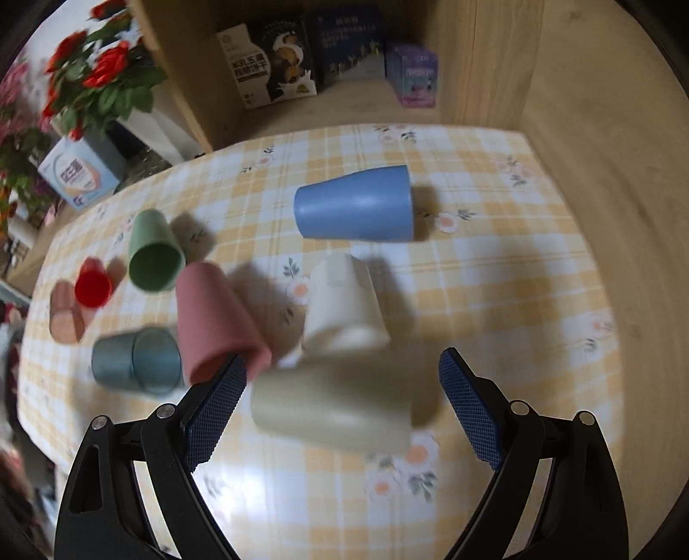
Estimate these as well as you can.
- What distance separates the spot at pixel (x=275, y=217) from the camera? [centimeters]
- Around 29.8 cm.
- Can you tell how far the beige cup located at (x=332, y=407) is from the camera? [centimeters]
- Roughly 14.5 cm from the viewpoint.
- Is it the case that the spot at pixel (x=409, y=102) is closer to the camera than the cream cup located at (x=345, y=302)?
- No.
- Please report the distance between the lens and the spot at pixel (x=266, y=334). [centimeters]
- Looks like 23.7 cm.
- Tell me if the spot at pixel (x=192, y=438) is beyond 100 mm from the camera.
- No.
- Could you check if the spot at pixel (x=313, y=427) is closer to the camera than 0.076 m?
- No.
